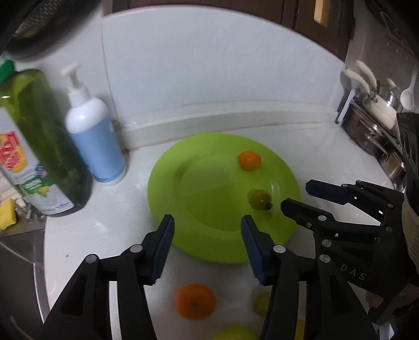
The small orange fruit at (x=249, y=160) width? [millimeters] About 37mm.
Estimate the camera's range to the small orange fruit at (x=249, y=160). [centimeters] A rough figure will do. About 23cm.
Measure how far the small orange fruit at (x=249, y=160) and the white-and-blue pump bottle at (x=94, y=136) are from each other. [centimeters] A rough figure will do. About 22cm.
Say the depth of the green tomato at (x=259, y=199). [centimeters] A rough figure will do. About 19cm.
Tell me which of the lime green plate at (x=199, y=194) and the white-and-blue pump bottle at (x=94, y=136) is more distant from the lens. The lime green plate.
